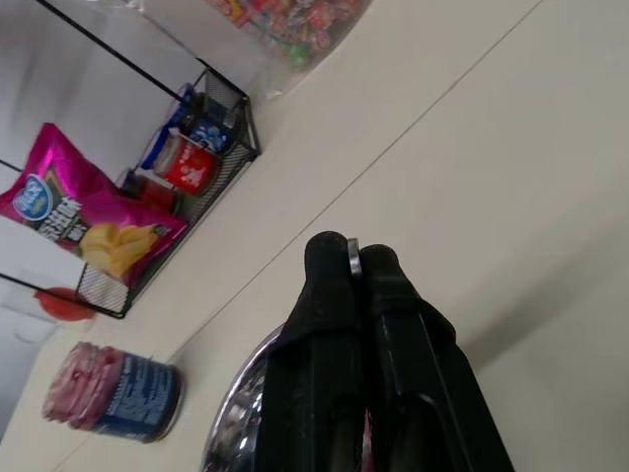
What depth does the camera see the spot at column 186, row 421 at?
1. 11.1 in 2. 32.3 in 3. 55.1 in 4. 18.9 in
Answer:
1
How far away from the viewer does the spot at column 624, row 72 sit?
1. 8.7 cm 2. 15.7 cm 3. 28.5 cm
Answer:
2
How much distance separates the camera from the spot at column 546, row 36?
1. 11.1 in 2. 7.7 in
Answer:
2
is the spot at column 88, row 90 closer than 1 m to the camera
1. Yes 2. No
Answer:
1
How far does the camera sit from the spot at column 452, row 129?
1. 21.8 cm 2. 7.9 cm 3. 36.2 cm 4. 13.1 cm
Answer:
1
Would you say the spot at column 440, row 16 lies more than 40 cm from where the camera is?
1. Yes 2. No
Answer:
2
